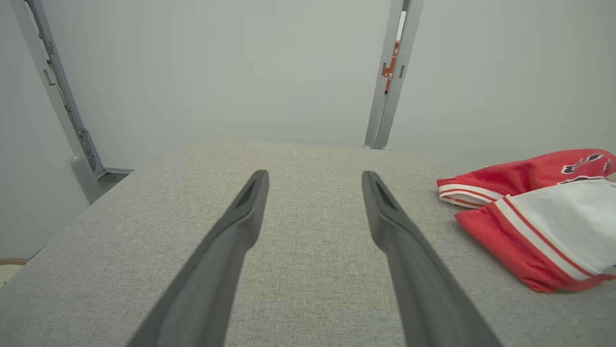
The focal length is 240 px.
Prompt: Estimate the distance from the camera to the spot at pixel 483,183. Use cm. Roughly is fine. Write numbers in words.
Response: Twenty-nine centimetres

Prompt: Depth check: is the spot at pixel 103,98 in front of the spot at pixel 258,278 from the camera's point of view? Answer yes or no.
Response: No

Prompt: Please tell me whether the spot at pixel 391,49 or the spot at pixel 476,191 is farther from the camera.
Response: The spot at pixel 391,49

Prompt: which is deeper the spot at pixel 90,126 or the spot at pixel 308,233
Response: The spot at pixel 90,126

